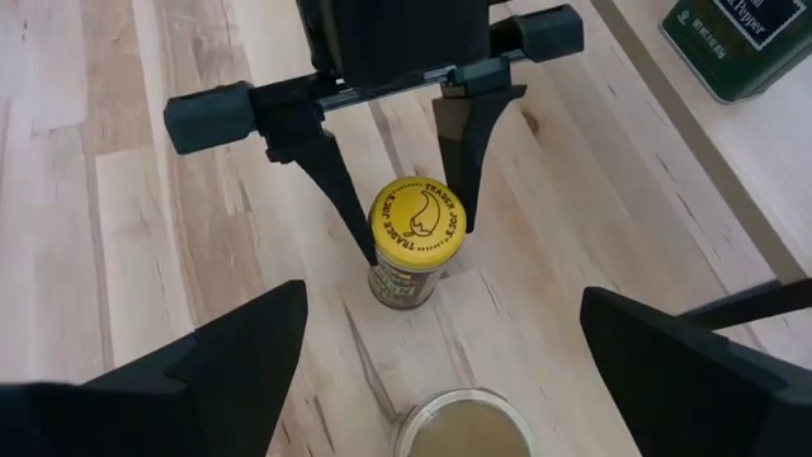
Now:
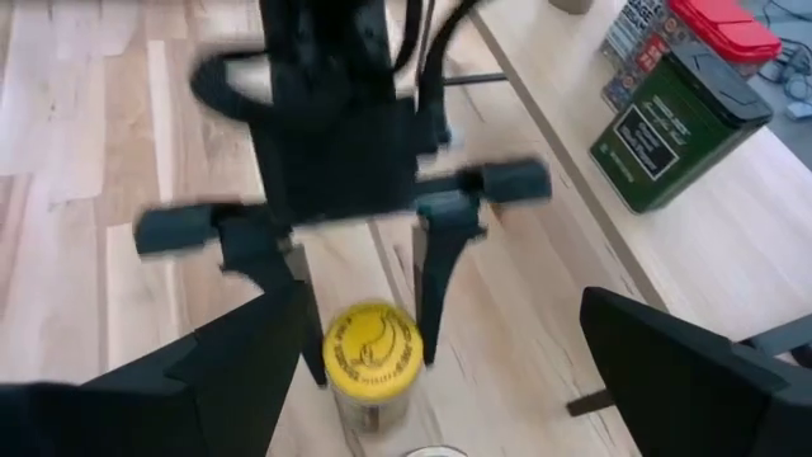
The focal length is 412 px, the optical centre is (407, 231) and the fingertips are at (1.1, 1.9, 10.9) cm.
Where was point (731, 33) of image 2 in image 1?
out of view
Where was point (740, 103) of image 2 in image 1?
out of view
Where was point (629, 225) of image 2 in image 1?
[715, 118]
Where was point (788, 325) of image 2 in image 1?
out of view
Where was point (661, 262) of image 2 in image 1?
[757, 164]
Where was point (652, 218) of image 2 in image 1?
[746, 109]
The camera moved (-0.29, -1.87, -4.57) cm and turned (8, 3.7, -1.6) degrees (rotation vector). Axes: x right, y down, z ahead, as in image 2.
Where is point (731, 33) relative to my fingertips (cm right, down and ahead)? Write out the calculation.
Match in image 1: out of view, so can't triangulate
Depth by eye ≈ 23.8 cm
Right of the camera ≈ 19.0 cm
Down from the camera ≈ -11.6 cm
From the fingertips = (right, down, depth) − fingertips = (19.0, -11.6, 23.8) − (1.1, 1.9, 10.9) = (17.9, -13.5, 12.9) cm
Between the fingers? no
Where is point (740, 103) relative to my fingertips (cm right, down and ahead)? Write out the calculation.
Match in image 1: out of view, so can't triangulate
Depth by eye ≈ 20.1 cm
Right of the camera ≈ 16.5 cm
Down from the camera ≈ -6.4 cm
From the fingertips = (right, down, depth) − fingertips = (16.5, -6.4, 20.1) − (1.1, 1.9, 10.9) = (15.4, -8.3, 9.2) cm
Between the fingers? no
